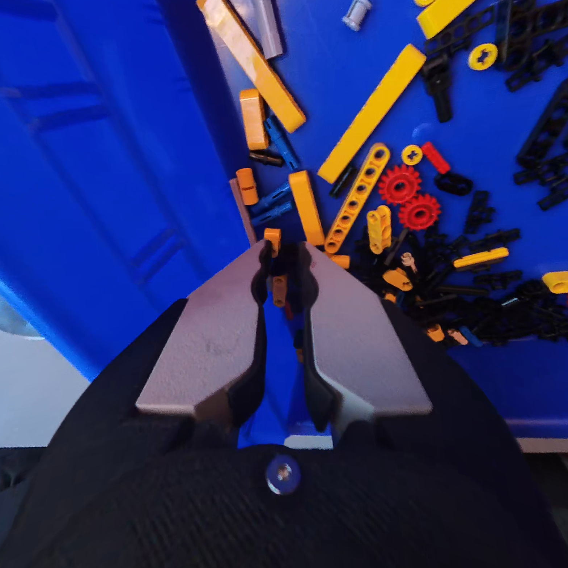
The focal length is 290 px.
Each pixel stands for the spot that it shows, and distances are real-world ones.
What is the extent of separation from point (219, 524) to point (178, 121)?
0.126 metres

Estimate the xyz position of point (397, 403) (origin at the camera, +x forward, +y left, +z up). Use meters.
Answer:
(0.066, -0.025, -0.026)

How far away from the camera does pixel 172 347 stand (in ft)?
0.260

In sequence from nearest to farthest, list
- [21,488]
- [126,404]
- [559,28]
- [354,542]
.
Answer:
[354,542] < [126,404] < [559,28] < [21,488]

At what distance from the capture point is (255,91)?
11.4 cm

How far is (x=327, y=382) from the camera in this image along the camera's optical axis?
0.070 meters

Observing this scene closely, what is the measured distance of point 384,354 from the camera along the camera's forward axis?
0.252 feet

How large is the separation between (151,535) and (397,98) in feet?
0.476

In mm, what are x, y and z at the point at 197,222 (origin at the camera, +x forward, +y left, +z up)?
(121, 36, 26)

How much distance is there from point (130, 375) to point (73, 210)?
1.77 inches

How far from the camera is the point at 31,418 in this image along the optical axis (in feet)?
1.330

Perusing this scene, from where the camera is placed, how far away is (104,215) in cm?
8.4

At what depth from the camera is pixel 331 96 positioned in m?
0.115

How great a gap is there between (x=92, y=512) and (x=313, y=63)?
14.3 centimetres

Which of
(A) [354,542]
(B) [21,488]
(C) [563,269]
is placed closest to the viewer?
(A) [354,542]

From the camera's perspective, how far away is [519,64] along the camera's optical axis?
0.310 ft

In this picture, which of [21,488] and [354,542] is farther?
[21,488]

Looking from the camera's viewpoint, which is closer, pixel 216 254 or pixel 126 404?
pixel 126 404

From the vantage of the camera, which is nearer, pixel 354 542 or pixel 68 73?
pixel 354 542

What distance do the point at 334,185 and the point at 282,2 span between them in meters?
0.069

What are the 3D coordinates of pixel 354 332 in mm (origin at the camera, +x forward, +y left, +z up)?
(83, -20, -14)

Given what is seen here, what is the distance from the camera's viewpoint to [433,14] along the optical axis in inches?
3.58
